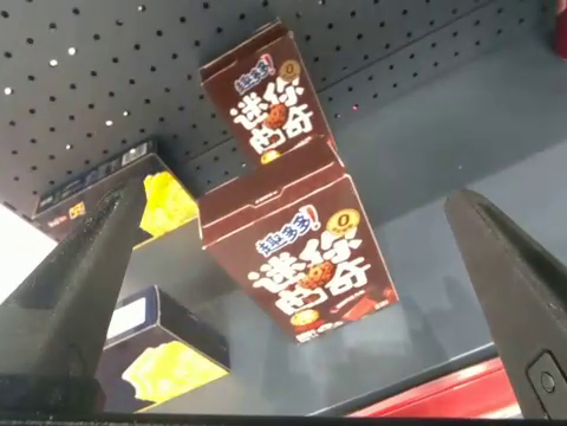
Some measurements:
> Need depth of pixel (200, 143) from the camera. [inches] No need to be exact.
18 inches.
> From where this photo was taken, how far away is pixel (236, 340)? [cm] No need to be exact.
35 centimeters.
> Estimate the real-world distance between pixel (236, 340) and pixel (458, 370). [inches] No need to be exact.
7 inches.
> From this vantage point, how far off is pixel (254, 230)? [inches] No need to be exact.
8 inches.
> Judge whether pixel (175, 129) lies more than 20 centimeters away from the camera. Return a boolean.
True
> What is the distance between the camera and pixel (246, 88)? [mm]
366 millimeters.
